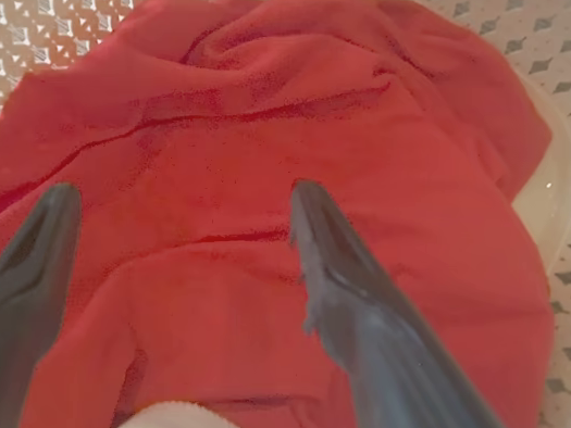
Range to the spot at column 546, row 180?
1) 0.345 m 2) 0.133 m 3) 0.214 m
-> 3)
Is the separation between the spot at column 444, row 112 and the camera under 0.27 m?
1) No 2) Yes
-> 2)
